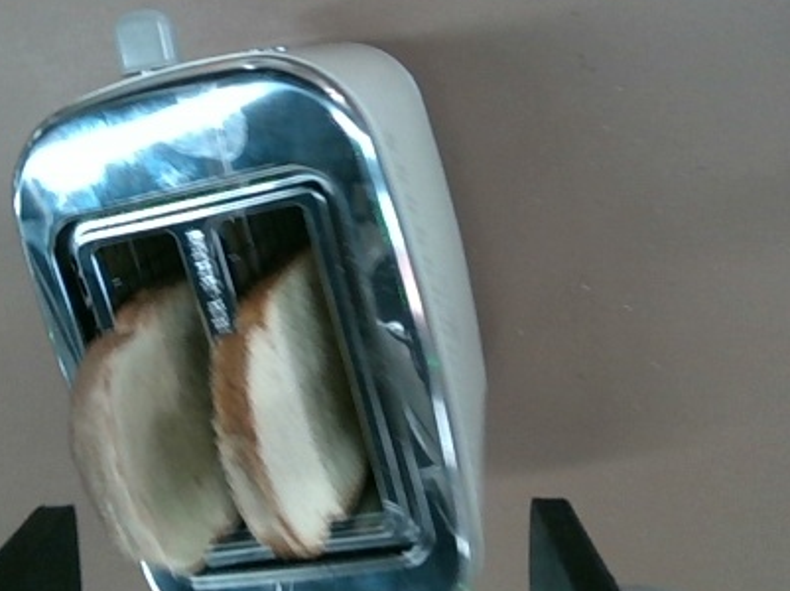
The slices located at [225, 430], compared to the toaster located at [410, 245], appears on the left side in the image.
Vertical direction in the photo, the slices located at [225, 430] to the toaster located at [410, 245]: up.
